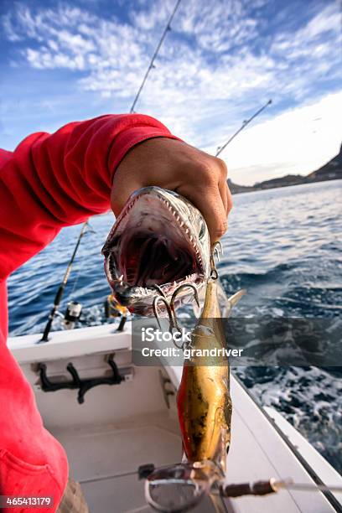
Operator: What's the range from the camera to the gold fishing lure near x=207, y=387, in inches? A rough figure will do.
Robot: 10 in
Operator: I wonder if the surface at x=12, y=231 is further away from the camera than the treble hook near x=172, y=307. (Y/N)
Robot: Y
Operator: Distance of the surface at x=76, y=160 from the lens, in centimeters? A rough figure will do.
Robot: 38 cm
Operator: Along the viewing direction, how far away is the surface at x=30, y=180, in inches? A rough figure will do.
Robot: 17 in
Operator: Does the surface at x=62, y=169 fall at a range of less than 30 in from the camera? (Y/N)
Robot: Y
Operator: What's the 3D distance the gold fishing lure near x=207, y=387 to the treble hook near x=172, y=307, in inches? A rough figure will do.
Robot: 3 in
